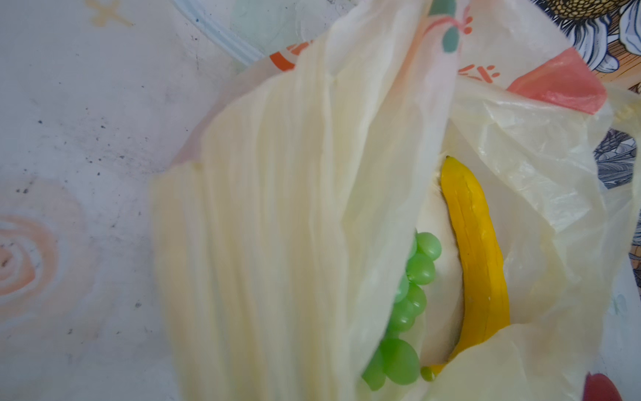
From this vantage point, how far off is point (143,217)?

From where the picture was taken, point (143,217) is about 0.126 m away.

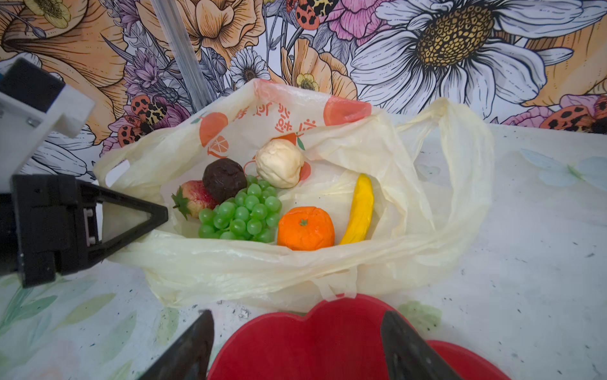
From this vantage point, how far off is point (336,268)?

From where the picture was taken, point (336,268) is about 0.179 m away.

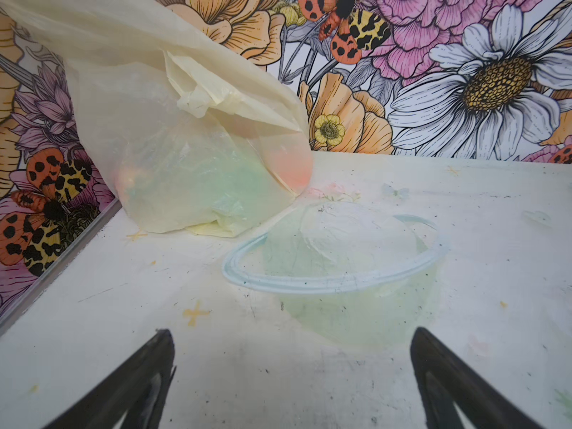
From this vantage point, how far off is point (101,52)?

From where the picture was taken, point (101,52) is about 0.257 m away.

